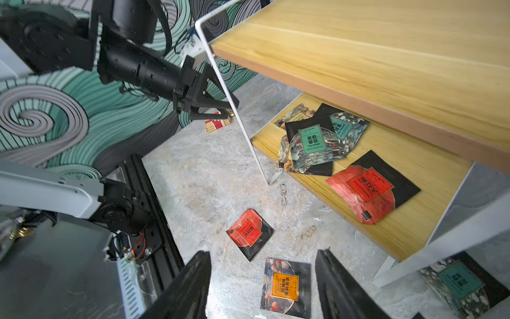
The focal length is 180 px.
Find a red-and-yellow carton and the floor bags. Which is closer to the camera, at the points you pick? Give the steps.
Red-and-yellow carton: at (218, 125), depth: about 64.1 cm
Floor bags: at (255, 240), depth: about 40.0 cm
Depths: 40.0 < 64.1
Closer to the camera: floor bags
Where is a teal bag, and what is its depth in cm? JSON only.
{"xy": [460, 282], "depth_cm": 28.6}
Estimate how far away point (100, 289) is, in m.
0.412
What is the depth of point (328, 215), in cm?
39.4
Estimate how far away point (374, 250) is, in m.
0.341
